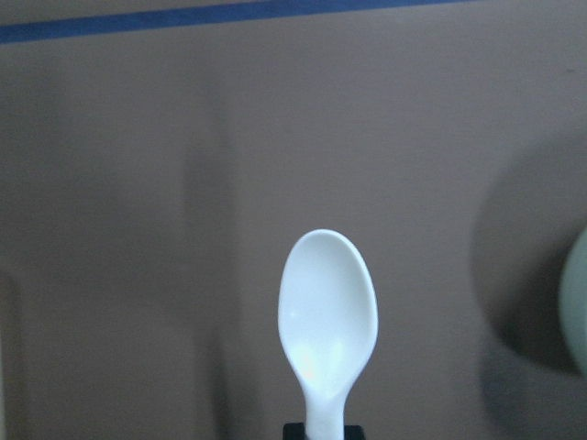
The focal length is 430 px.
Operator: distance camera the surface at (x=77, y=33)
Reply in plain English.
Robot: The z-distance from the camera to the surface at (x=77, y=33) is 24 cm.
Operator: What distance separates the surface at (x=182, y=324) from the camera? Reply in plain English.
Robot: The camera is separated from the surface at (x=182, y=324) by 24 cm.
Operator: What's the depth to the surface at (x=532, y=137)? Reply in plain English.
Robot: The surface at (x=532, y=137) is at a depth of 25 cm.
